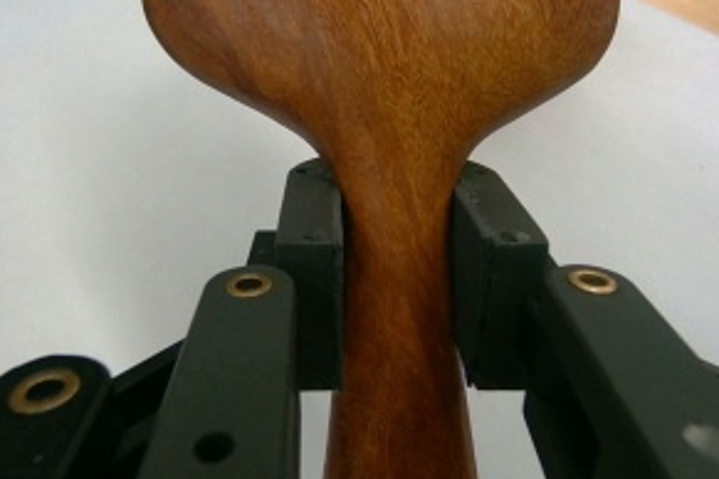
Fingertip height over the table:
3.1 inches
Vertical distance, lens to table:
6.7 inches
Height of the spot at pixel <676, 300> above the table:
0.0 inches
